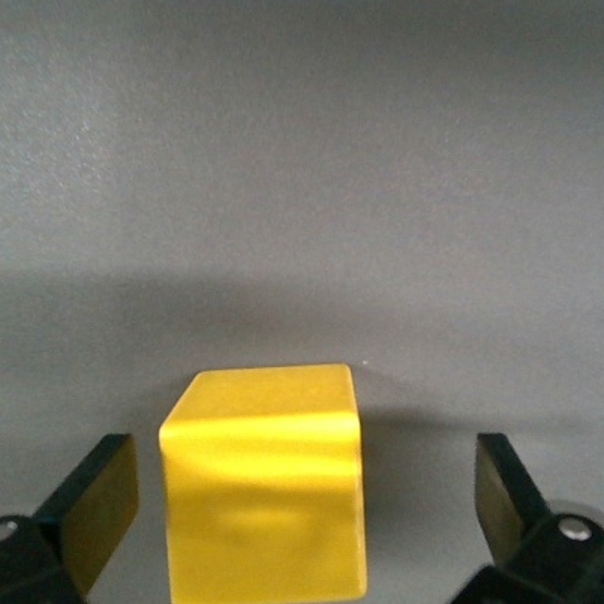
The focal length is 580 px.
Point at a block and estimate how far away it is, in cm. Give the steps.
Pixel: (270, 489)
Opposite edges: (164, 492), (363, 481)
Apparent size = sqrt((363 - 164)^2 + (492 - 481)^2) = 199 px
Real size ≈ 4.6 cm
Depth = focal length * real size / apparent size = 580 * 4.6 / 199 = 13.4 cm
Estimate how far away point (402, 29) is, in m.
0.183
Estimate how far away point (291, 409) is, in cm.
14.1
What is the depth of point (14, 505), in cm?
18.6
